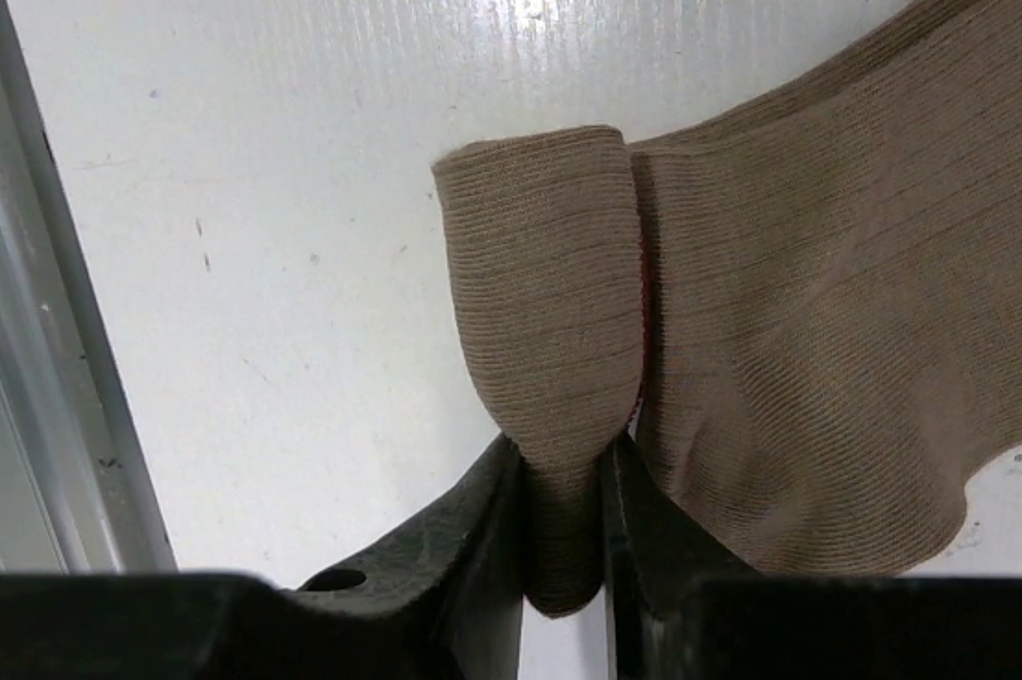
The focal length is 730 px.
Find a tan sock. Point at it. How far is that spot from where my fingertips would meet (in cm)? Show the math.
Where the fingertips would meet: pixel (565, 443), depth ≈ 14.9 cm
Tan sock: pixel (906, 250), depth ≈ 13.2 cm
Ahead = object depth - fingertip depth = 13.2 - 14.9 = -1.7 cm
Right of the fingertips ≈ 6.3 cm
Down from the fingertips ≈ -3.7 cm
Straight-line distance = √(ahead² + right² + down²) = √((-1.7)² + 6.3² + (-3.7)²) = 7.5 cm
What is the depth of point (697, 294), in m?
0.136
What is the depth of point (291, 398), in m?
0.172
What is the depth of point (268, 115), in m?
0.152
